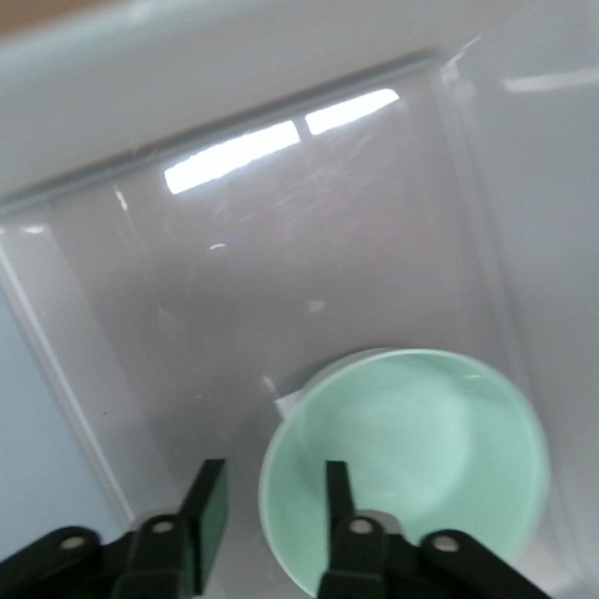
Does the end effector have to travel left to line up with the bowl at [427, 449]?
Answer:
No.
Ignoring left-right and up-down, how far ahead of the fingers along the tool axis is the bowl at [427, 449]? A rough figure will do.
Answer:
3 inches.
